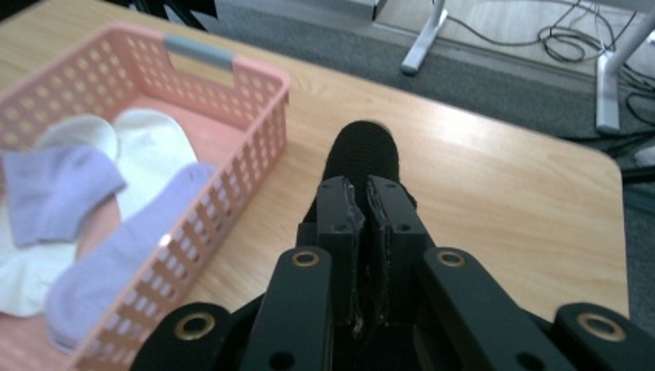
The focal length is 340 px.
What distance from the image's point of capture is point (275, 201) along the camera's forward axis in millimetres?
316

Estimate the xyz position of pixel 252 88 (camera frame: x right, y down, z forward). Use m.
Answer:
(-0.069, -0.090, 0.313)

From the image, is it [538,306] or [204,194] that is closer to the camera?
[204,194]

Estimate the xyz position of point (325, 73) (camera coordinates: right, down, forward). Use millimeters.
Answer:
(-2, -139, 418)

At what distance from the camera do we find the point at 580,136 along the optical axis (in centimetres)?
119.4

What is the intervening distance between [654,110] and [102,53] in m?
1.764

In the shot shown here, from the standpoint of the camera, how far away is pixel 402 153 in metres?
0.350

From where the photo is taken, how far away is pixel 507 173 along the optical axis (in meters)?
0.337

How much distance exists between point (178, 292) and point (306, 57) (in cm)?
132.1

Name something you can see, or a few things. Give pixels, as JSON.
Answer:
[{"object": "dark fabric", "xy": [363, 155]}]

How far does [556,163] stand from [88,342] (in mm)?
415

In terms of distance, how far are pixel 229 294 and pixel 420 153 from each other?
0.748 ft

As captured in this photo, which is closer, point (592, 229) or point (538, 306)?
point (538, 306)

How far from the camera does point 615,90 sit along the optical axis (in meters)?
1.297

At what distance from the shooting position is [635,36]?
4.016 ft

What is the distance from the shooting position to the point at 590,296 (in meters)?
0.271

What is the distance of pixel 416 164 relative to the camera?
1.122 ft

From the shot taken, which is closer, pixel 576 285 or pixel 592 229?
pixel 576 285
